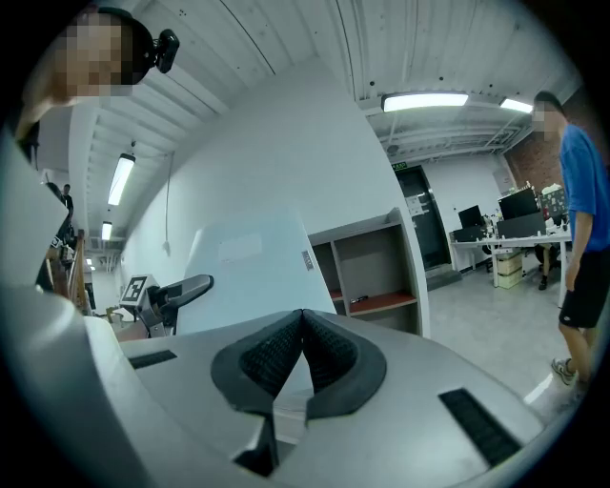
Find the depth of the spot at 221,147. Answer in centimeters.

The spot at 221,147 sits about 94.4 centimeters away.

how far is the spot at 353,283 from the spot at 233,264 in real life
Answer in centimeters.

Estimated: 51.0 centimeters.

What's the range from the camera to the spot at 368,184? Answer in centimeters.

Estimated at 59.5 centimeters.

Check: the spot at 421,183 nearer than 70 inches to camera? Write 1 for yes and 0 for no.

0

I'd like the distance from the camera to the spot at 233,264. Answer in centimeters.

Depth: 22.2 centimeters.

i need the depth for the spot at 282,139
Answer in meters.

It's 0.758 meters away.

